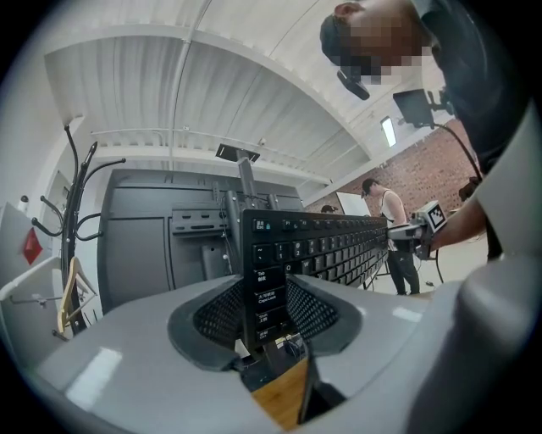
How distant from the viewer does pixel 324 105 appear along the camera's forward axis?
1227mm

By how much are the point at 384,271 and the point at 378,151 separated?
3260mm

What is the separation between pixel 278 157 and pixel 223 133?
1184 millimetres

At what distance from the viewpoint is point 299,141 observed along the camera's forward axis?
212.2 cm

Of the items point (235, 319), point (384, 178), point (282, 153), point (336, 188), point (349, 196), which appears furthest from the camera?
point (336, 188)

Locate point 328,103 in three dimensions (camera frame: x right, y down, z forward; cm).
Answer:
(72.2, -141.2, 120.7)

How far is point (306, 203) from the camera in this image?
4851 millimetres

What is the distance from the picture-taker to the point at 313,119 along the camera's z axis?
66.70 inches

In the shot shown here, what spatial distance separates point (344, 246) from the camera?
0.445 feet

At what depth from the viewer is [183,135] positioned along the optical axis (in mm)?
1367

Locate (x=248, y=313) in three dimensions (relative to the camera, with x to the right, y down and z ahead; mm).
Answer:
(-18, 78, 87)

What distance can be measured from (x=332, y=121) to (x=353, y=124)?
53.0cm

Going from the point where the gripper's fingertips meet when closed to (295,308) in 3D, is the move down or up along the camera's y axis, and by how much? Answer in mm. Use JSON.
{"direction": "down", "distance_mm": 20}

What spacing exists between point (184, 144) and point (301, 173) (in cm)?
256.3

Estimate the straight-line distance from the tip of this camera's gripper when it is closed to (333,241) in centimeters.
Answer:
6.8

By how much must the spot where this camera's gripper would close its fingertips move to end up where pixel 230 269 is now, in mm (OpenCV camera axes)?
(-158, 147, 342)

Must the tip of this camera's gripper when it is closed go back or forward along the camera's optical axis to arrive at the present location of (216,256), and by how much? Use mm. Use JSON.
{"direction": "forward", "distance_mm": 337}

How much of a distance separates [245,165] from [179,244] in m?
0.476

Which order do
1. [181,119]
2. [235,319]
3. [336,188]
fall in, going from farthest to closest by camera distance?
[336,188]
[181,119]
[235,319]

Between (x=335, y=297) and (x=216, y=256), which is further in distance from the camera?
(x=216, y=256)

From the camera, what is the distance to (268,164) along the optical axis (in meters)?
2.461

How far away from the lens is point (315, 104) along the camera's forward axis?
1.442m

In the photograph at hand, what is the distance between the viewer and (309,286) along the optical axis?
0.255 feet

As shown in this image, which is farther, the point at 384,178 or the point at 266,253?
the point at 384,178

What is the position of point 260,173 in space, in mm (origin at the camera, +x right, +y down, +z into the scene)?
(-221, -945, 2709)

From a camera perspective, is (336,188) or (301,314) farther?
(336,188)

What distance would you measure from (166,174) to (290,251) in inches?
25.76
